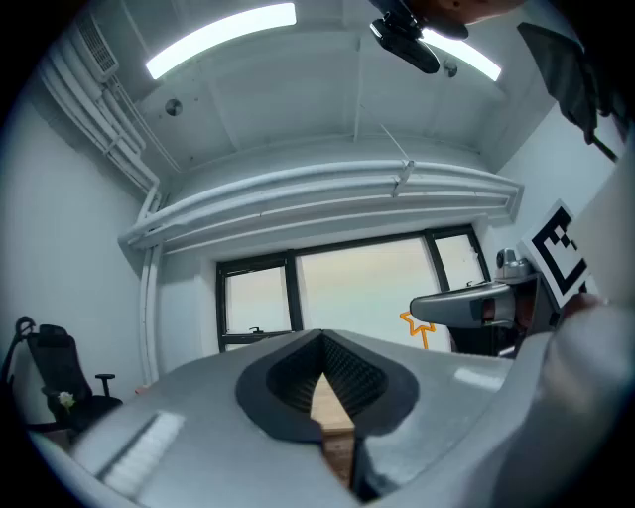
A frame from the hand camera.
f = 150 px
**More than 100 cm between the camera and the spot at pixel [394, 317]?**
Yes.

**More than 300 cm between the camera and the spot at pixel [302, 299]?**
No.

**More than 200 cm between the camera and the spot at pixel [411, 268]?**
No.

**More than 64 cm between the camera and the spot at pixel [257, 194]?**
Yes.

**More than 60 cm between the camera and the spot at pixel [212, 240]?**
Yes.

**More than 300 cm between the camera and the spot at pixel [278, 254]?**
No.

